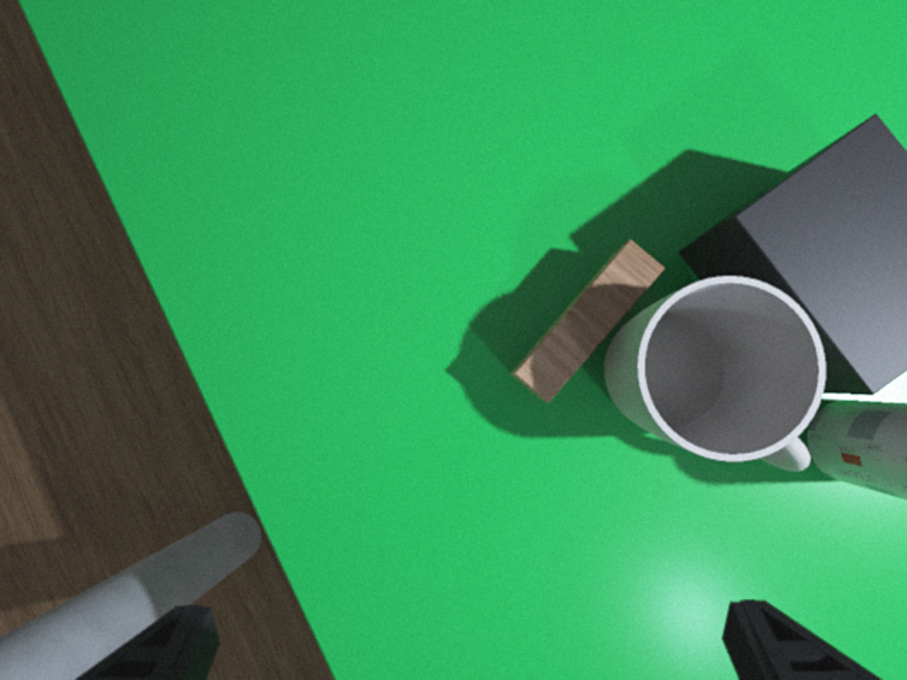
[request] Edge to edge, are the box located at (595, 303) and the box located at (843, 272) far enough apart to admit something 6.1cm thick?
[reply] no
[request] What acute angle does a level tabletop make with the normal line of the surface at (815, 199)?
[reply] about 90°
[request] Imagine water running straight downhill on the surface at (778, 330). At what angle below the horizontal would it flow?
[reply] about 89°
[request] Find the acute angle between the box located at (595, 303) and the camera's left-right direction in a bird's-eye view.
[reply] about 49°
